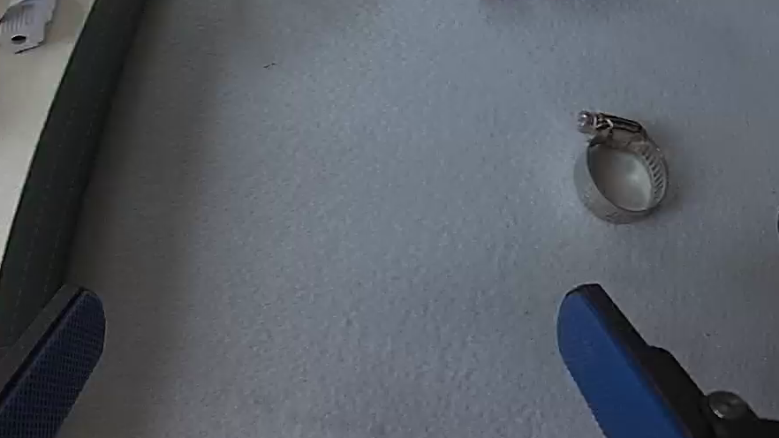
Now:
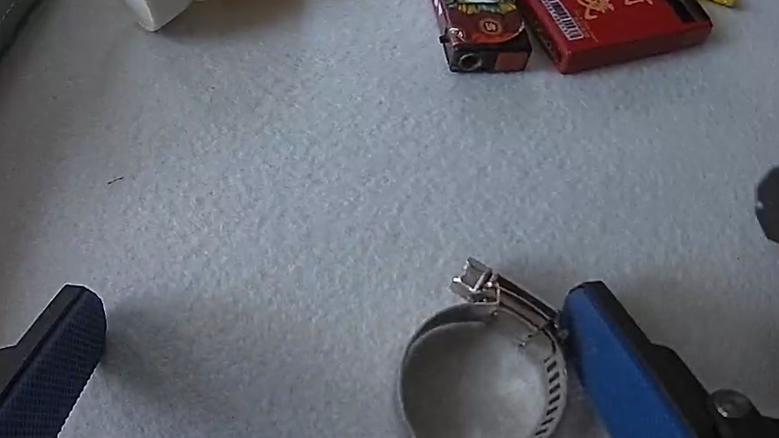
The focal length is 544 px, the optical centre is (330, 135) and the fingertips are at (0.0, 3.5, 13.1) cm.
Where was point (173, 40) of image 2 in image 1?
out of view
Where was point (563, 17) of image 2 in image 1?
out of view
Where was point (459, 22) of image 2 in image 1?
out of view
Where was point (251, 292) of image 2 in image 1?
[375, 123]
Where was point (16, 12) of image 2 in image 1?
out of view
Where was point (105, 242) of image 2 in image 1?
[271, 102]
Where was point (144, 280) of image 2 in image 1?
[303, 122]
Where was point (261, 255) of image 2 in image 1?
[377, 102]
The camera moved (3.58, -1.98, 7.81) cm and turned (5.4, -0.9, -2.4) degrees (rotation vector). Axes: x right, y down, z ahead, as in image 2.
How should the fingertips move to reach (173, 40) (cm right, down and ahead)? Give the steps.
In image 1: out of view, so can't triangulate
Depth by eye: about 16.2 cm
Right of the camera: about -4.9 cm
Down from the camera: about -3.0 cm
Offset = (right, down, depth) - fingertips = (-4.9, -3.0, 16.2) - (0.0, 3.5, 13.1) = (-4.9, -6.5, 3.1) cm
Between the fingers? no
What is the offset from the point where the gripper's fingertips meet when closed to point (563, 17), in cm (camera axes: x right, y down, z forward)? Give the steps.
In image 1: out of view, so can't triangulate
Depth by eye: about 15.2 cm
Right of the camera: about 7.1 cm
Down from the camera: about -3.6 cm
Offset = (right, down, depth) - fingertips = (7.1, -3.6, 15.2) - (0.0, 3.5, 13.1) = (7.1, -7.1, 2.1) cm
Between the fingers? no
